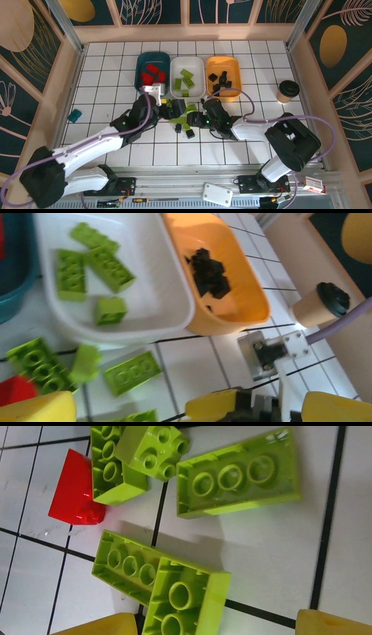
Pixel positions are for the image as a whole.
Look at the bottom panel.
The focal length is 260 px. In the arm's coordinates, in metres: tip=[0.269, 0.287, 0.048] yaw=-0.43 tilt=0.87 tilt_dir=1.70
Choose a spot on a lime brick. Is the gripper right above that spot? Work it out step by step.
Lime brick: at (180, 622)
Spot straight below the gripper: (255, 616)
Offset right in the picture ≈ -0.026 m
Offset up in the picture ≈ -0.002 m
Picture right, in the arm's axes = (cos(yaw), sin(yaw)) = (cos(-0.43), sin(-0.43)) = (0.909, -0.417)
Picture up, in the arm's axes = (-sin(yaw), cos(yaw)) = (0.417, 0.909)
Move = offset right * picture right + offset up * picture up = -0.026 * (0.909, -0.417) + (-0.002) * (0.417, 0.909) = (-0.024, 0.009) m
Target = tip + move = (0.269, 0.287) + (-0.024, 0.009) = (0.245, 0.296) m
Distance to move = sqrt((-0.024)^2 + 0.009^2) = 0.026 m
Lined up (within 0.02 m)? 0.026 >= 0.02, so no
